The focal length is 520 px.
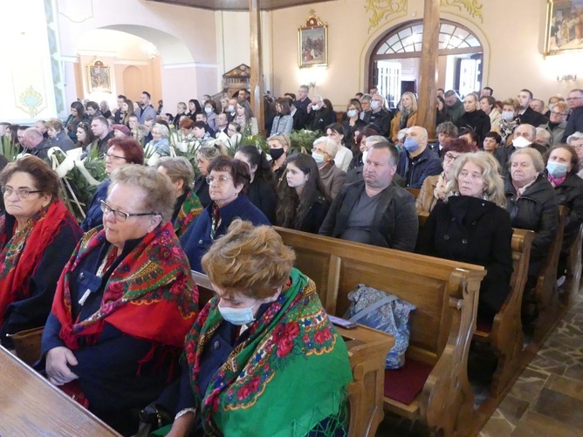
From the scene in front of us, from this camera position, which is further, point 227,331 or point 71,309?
point 71,309

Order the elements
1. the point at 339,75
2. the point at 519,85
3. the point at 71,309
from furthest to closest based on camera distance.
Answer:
the point at 339,75 > the point at 519,85 > the point at 71,309

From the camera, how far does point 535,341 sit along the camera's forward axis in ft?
10.6

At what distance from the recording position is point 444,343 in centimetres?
208

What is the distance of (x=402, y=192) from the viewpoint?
281 cm

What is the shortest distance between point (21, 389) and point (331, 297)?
1349mm

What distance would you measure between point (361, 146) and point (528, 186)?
6.81 feet

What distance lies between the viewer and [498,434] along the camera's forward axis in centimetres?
238

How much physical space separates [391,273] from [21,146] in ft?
17.5

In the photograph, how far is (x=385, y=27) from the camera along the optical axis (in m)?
10.6

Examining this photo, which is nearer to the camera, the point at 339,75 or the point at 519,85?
the point at 519,85

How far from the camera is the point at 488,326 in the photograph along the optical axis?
2.65m

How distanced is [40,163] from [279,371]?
1.63m

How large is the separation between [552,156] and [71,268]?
330 centimetres

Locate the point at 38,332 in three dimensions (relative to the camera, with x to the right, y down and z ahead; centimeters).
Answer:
(-102, 46, 208)

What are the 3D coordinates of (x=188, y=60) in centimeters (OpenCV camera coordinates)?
(-245, -377, 1234)

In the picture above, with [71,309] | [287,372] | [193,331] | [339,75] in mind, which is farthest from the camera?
[339,75]

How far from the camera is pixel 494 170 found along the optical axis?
2791 mm

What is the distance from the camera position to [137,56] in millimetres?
17510

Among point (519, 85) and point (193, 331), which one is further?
point (519, 85)

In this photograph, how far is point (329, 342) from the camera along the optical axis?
1.45 m

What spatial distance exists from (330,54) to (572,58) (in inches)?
194

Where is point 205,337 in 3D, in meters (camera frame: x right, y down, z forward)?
(-0.26, 0.37, 1.59)
